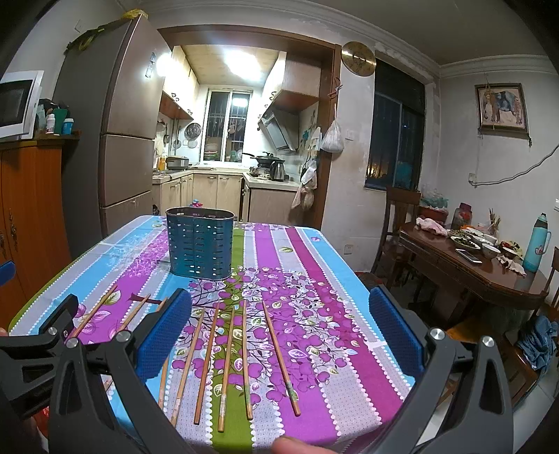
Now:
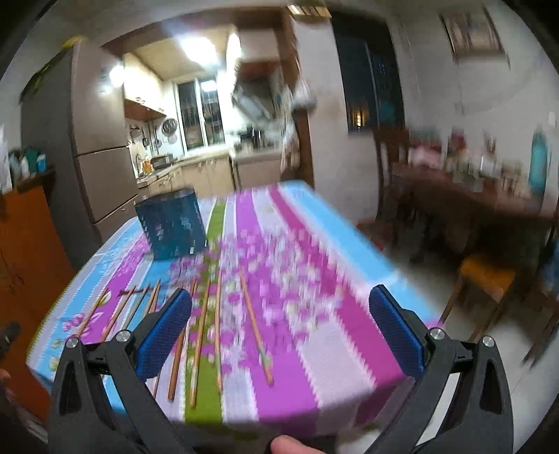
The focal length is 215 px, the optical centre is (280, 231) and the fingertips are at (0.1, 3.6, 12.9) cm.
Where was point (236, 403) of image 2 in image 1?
[265, 430]
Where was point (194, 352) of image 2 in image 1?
[222, 380]
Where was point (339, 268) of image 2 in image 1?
[354, 319]
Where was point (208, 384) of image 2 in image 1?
[236, 411]
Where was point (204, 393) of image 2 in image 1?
[233, 419]
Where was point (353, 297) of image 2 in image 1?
[366, 346]
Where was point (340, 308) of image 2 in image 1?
[355, 355]
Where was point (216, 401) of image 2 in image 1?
[245, 427]
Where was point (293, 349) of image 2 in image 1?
[317, 387]
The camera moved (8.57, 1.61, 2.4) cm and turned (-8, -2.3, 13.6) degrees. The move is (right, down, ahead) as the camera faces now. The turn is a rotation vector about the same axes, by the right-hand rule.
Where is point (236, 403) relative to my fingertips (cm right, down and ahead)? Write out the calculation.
In image 1: (265, 430)
Lens distortion: too large to triangulate
Estimated depth ≈ 16.5 cm
Right of the camera ≈ -4.6 cm
Down from the camera ≈ 17.8 cm
Offset = (right, down, depth) − fingertips = (-4.6, 17.8, 16.5) − (0.1, 3.6, 12.9) = (-4.7, 14.2, 3.6) cm
Between the fingers? no
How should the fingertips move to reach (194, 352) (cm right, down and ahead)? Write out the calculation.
In image 1: (222, 380)
Lens distortion: too large to triangulate
Estimated depth ≈ 22.5 cm
Right of the camera ≈ -11.0 cm
Down from the camera ≈ 15.5 cm
Offset = (right, down, depth) − fingertips = (-11.0, 15.5, 22.5) − (0.1, 3.6, 12.9) = (-11.1, 11.9, 9.6) cm
Between the fingers? no
